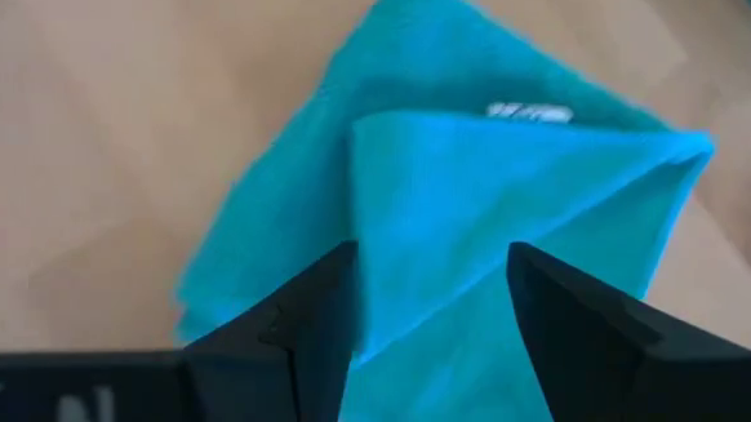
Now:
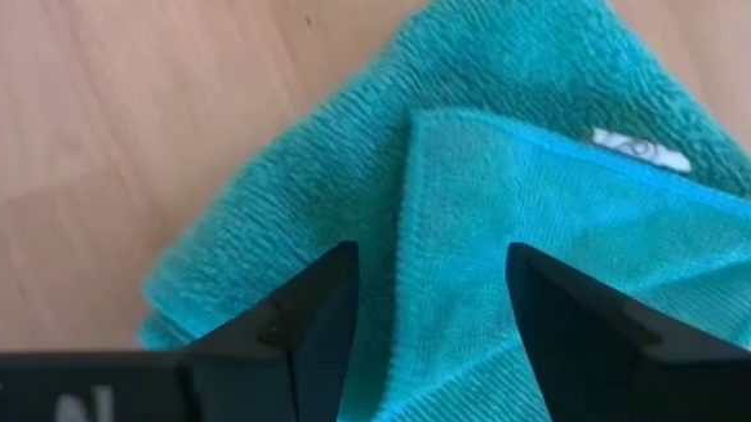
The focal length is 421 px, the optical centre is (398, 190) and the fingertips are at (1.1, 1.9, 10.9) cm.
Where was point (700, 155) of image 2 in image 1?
[580, 106]
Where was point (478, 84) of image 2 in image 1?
[395, 92]
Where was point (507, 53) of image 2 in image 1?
[414, 64]
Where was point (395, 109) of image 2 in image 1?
[337, 123]
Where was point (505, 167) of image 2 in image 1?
[425, 149]
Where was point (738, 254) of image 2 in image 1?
[631, 175]
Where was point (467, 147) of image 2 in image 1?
[392, 140]
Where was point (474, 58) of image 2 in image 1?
[389, 73]
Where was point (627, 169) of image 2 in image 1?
[522, 129]
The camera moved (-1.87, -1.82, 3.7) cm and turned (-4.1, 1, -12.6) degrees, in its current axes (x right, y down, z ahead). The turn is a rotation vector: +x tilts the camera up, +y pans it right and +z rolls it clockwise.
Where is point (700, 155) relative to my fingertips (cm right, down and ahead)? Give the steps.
Same point in image 1: (580, 106)
Lens distortion: small
With the camera's turn undone = (580, 106) rotated by (4.1, -1, 12.6) degrees = (591, 117)
Parallax in x = 591 - 700 = -109 px
Pixels from centre = 591 - 398 = 193 px
Depth = (focal length × move right - pixels from centre × move ahead) / parallax = (421 × (-1.87) - 193 × 3.7) / (-109) = (-787.27 - 714.1) / (-109) = -1501.37 / (-109) = 13.8 cm
Right of the camera = (x - centre x) × depth / focal length = (700 - 398) × 13.8 / 421 = 9.9 cm
Down from the camera = (y - centre y) × depth / focal length = (155 - 190) × 13.8 / 421 = -1.1 cm
Offset = (right, down, depth) - fingertips = (9.9, -1.1, 13.8) - (1.1, 1.9, 10.9) = (8.8, -3.0, 2.9) cm
Between the fingers? no
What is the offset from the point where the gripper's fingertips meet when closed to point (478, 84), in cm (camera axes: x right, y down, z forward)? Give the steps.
Same point in image 1: (395, 92)
Lens distortion: small
With the camera's turn undone = (395, 92) rotated by (4.1, -1, 12.6) degrees = (413, 61)
Parallax in x = 413 - 478 = -65 px
Pixels from centre = 413 - 398 = 15 px
Depth = (focal length × move right - pixels from centre × move ahead) / parallax = (421 × (-1.87) - 15 × 3.7) / (-65) = (-787.27 - 55.5) / (-65) = -842.77 / (-65) = 13.0 cm
Right of the camera = (x - centre x) × depth / focal length = (478 - 398) × 13.0 / 421 = 2.5 cm
Down from the camera = (y - centre y) × depth / focal length = (84 - 190) × 13.0 / 421 = -3.3 cm
Offset = (right, down, depth) - fingertips = (2.5, -3.3, 13.0) - (1.1, 1.9, 10.9) = (1.4, -5.2, 2.1) cm
Between the fingers? no
